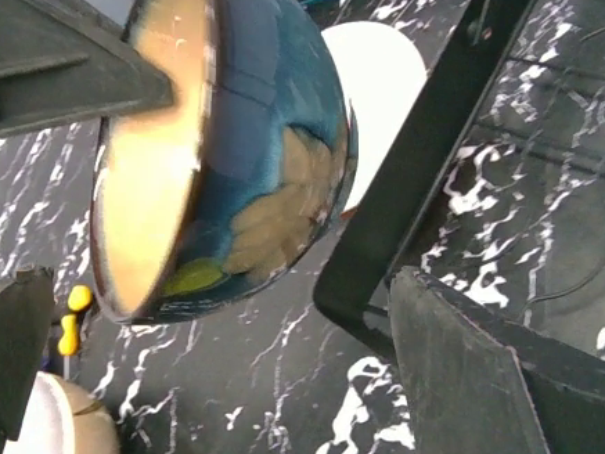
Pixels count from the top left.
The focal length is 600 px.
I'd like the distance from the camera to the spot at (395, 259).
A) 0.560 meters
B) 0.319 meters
B
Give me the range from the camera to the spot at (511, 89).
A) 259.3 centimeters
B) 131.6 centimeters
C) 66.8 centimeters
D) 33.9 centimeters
D
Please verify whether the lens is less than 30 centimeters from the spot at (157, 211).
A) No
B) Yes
B
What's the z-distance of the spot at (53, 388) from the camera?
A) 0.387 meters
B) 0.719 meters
A
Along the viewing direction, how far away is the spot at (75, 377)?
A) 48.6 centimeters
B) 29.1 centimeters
A
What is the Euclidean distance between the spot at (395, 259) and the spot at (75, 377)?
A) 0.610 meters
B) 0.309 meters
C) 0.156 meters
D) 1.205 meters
B
